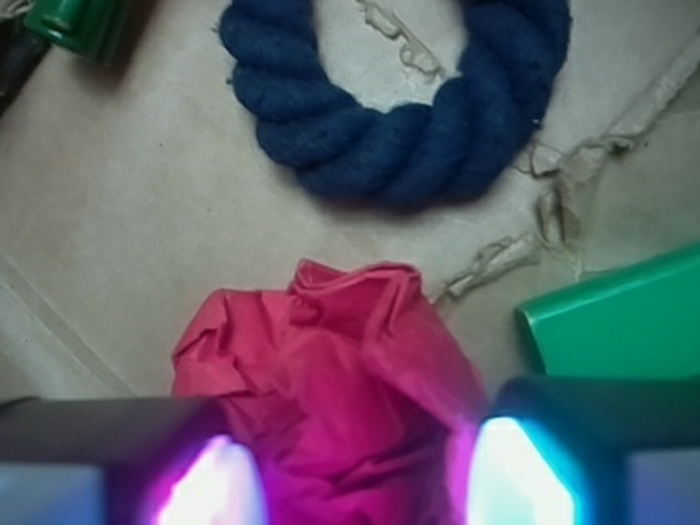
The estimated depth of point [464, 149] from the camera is 89 mm.
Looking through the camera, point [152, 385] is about 113 mm away.
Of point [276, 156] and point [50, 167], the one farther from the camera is point [50, 167].
